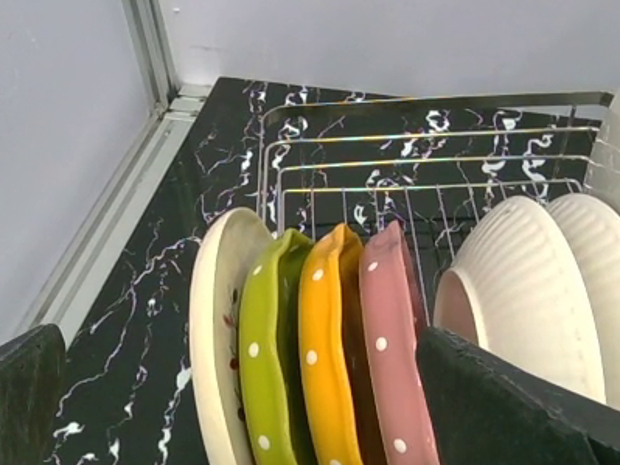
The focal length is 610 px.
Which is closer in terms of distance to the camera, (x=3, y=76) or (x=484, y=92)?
(x=3, y=76)

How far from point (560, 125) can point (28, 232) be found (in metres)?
0.57

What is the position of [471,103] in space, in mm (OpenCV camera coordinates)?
(179, -143, 704)

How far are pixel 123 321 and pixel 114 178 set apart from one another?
0.22m

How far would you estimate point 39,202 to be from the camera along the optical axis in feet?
1.89

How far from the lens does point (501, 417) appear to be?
10.4 cm

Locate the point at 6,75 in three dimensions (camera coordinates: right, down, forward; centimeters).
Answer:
(-26.0, -13.5, 50.4)

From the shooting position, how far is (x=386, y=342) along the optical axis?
0.29 meters

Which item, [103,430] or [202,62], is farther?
[202,62]

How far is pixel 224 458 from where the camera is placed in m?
0.26

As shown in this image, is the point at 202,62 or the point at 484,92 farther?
the point at 202,62

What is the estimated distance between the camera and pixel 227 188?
63.4cm

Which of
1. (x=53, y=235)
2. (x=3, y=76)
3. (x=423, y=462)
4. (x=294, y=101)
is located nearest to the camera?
(x=423, y=462)

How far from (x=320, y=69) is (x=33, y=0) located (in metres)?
0.33

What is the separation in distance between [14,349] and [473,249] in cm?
28.2

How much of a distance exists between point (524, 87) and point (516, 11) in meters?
0.09

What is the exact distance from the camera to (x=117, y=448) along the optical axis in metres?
0.45

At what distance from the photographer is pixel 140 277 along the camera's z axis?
559 millimetres

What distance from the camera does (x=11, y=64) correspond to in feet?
1.66

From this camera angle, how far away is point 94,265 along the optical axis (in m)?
0.59

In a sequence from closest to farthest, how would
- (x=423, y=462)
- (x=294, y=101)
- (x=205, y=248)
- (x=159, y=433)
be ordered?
1. (x=423, y=462)
2. (x=205, y=248)
3. (x=159, y=433)
4. (x=294, y=101)

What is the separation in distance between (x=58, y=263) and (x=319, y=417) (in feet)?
1.36

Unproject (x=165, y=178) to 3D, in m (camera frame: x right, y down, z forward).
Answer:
(-0.157, -0.058, 0.648)
